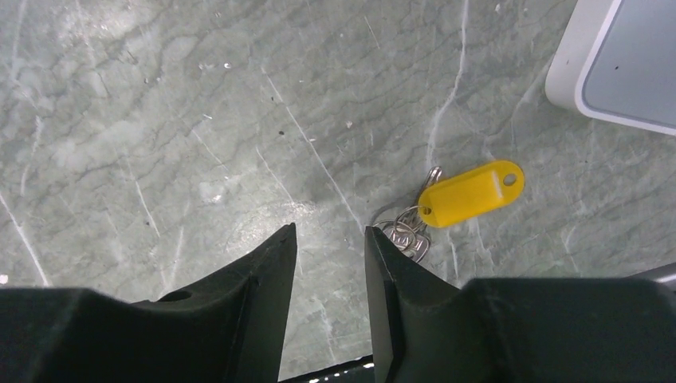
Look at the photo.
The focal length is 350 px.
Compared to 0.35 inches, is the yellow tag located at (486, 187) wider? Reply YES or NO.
YES
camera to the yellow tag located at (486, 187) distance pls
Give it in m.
~0.155 metres
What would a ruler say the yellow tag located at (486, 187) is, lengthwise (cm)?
~5.0 centimetres
